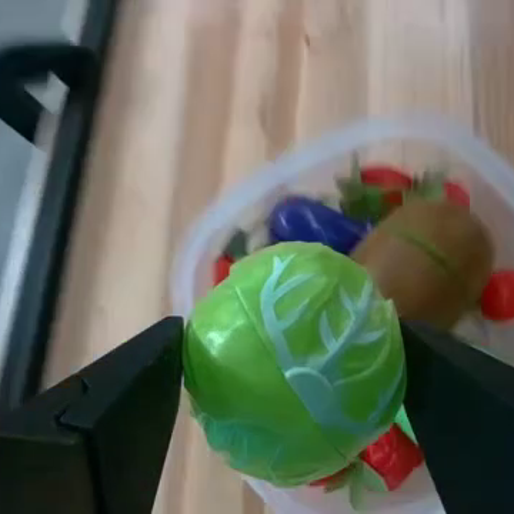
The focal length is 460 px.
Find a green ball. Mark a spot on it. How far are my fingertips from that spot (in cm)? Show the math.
Where the fingertips would meet: at (299, 343), depth ≈ 11.0 cm
Green ball: at (296, 354), depth ≈ 8.8 cm
Forward = object depth − fingertip depth = 8.8 − 11.0 = -2.2 cm
Right of the fingertips ≈ -0.2 cm
Down from the fingertips ≈ -0.1 cm
Total distance = √(forward² + right² + down²) = √((-2.2)² + (-0.2)² + (-0.1)²) = 2.2 cm
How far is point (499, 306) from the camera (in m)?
0.209
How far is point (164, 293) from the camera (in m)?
0.281
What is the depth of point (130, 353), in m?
0.082
